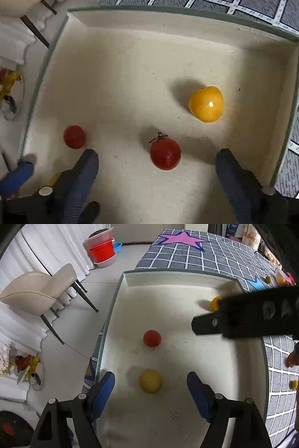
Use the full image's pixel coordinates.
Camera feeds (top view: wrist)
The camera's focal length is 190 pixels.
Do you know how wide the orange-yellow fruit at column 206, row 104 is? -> About 2 centimetres
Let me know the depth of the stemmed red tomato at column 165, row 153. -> About 12 centimetres
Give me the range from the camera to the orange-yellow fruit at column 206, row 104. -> About 11 centimetres
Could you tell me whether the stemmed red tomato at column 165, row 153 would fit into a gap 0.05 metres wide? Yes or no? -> Yes
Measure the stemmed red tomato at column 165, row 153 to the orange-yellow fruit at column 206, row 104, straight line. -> About 4 centimetres
